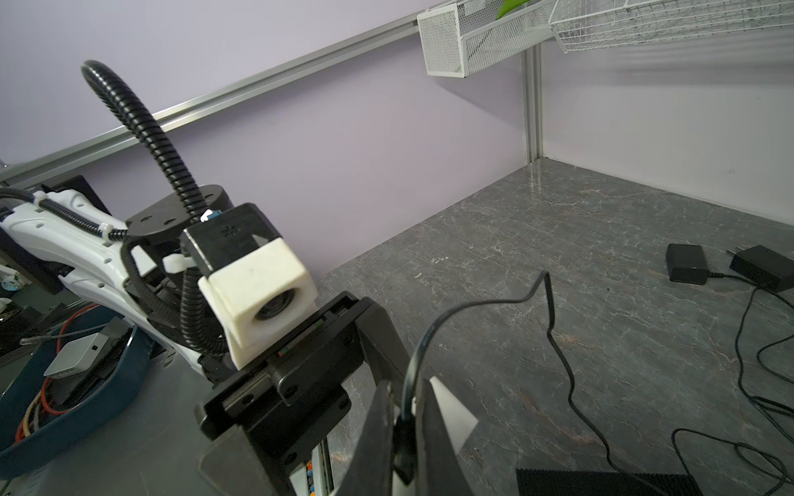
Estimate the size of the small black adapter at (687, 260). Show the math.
Real size ≈ 5.1 cm
Edge pixels: (686, 282), (689, 244)
Size in pixels = √((689 − 686)² + (282 − 244)²) = 38 px
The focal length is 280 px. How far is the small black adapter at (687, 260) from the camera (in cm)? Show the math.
Depth = focal length × real size / size in pixels = 280 × 5.1 / 38 = 37.6 cm
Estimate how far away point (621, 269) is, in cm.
42.7
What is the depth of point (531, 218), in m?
0.587
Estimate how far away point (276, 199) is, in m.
0.604
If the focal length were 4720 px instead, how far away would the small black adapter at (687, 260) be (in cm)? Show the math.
Depth = focal length × real size / size in pixels = 4720 × 5.1 / 38 = 633.5 cm
